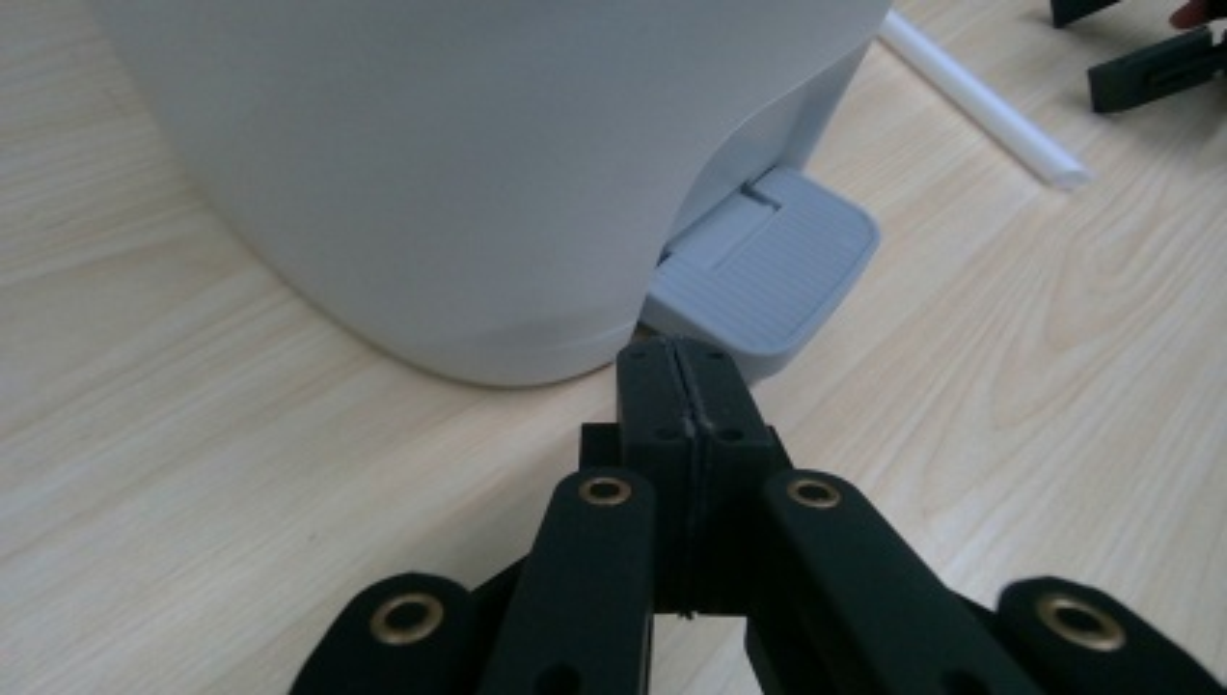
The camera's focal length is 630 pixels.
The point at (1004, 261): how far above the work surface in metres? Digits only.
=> 0.000
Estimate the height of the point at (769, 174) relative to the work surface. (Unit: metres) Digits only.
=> 0.030
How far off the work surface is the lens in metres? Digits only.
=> 0.140
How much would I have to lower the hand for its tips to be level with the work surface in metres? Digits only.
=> 0.046
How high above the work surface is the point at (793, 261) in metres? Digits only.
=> 0.029
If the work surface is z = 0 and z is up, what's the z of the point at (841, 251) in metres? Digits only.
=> 0.030
